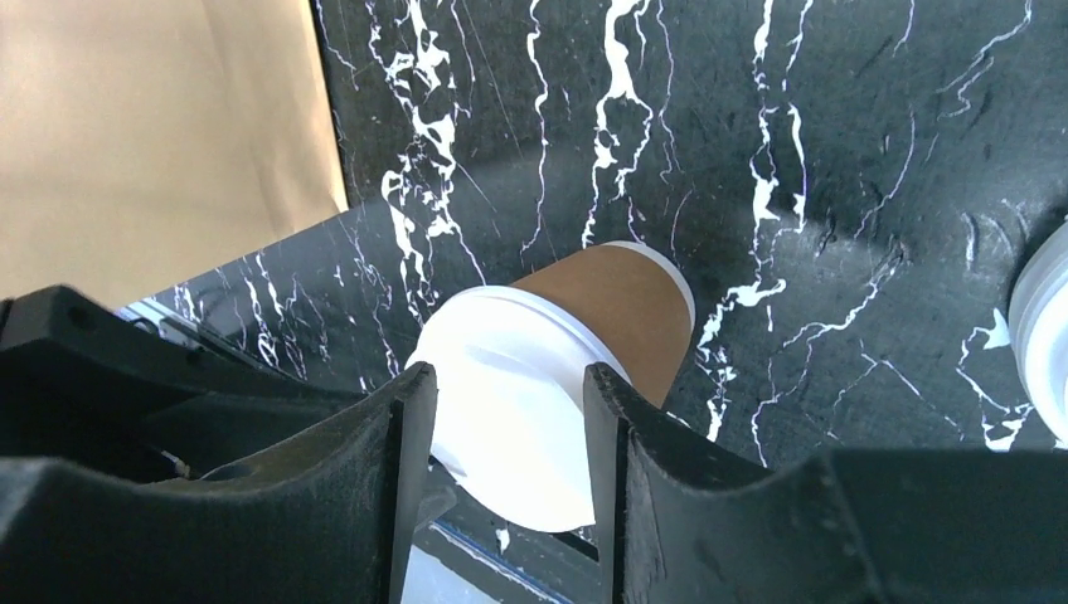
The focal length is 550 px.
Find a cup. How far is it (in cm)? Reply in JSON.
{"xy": [513, 339], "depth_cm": 15.9}
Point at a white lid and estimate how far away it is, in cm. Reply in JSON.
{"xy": [1039, 295], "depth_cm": 14.7}
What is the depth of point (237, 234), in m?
0.278
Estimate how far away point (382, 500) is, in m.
0.094
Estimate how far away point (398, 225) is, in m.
0.317
